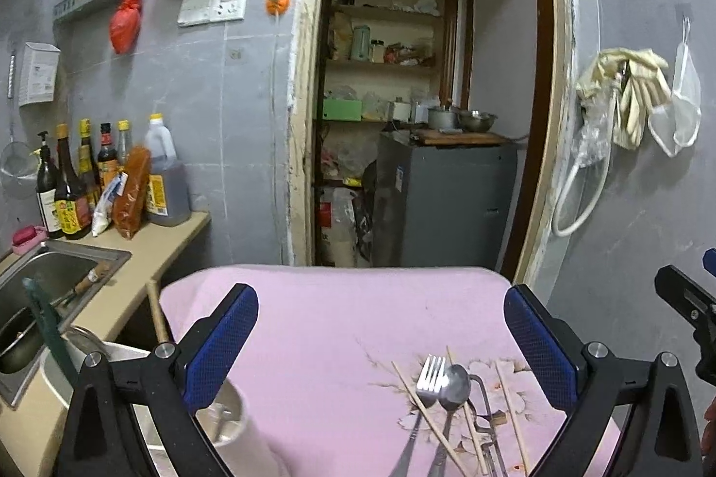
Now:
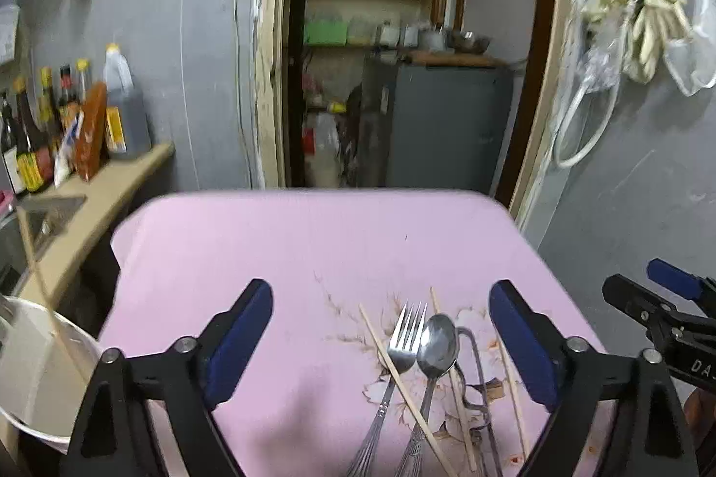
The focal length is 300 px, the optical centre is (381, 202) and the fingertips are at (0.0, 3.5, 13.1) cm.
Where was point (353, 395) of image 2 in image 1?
[391, 425]
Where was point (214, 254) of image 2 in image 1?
[270, 319]
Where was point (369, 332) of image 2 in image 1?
[401, 380]
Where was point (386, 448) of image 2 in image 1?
[417, 461]
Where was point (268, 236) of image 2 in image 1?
[315, 306]
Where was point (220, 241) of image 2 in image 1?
[274, 309]
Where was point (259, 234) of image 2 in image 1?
[307, 304]
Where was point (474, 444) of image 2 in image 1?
[484, 456]
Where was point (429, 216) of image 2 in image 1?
[445, 290]
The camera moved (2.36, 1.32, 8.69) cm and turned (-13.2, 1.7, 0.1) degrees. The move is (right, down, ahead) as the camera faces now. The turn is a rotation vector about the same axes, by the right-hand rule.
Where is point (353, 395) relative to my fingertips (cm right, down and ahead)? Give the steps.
Same point in image 1: (391, 425)
Lens distortion: too large to triangulate
Depth ~ 19.3 cm
Right of the camera ~ -2.1 cm
Down from the camera ~ 14.7 cm
From the fingertips = (right, down, depth) - fingertips = (-2.1, 14.7, 19.3) - (0.0, 3.5, 13.1) = (-2.1, 11.2, 6.2) cm
Between the fingers? no
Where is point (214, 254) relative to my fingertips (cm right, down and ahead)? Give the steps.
Same point in image 1: (270, 319)
Lens distortion: too large to triangulate
Depth ~ 27.6 cm
Right of the camera ~ -17.5 cm
Down from the camera ~ 5.4 cm
From the fingertips = (right, down, depth) - fingertips = (-17.5, 5.4, 27.6) - (0.0, 3.5, 13.1) = (-17.5, 1.9, 14.5) cm
Between the fingers? no
